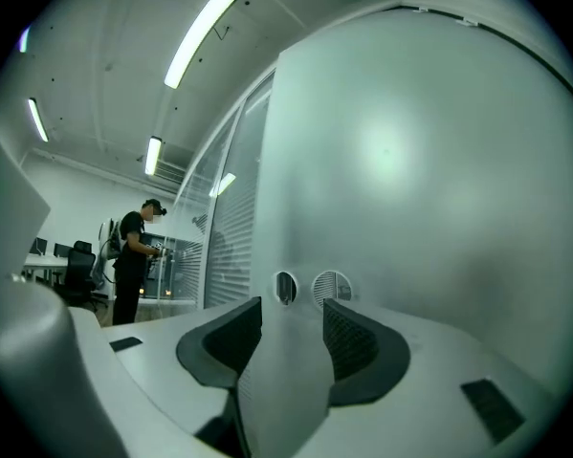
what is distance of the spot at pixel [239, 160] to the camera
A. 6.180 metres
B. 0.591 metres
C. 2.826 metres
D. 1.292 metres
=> B
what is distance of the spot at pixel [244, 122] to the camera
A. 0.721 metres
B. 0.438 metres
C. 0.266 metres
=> A
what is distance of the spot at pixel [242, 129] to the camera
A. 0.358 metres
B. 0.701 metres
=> B
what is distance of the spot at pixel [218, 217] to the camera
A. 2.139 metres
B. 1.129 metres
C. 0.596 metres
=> C
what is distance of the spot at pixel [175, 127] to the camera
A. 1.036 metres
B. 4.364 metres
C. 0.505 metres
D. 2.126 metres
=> D
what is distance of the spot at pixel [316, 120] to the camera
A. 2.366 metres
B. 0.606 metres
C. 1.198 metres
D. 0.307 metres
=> D
